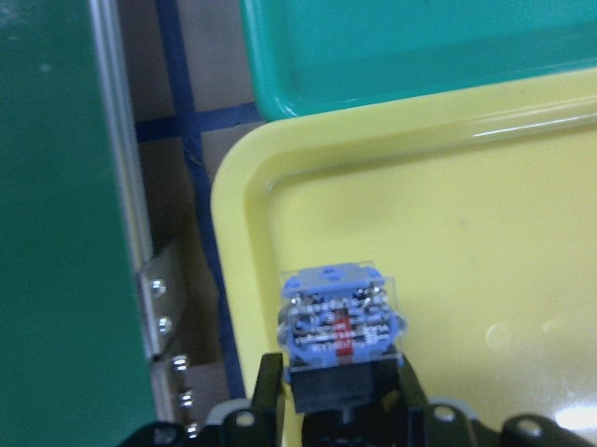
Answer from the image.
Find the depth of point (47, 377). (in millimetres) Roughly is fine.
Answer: 156 mm
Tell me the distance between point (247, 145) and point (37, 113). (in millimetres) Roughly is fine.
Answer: 79 mm
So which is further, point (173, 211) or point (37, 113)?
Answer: Point (173, 211)
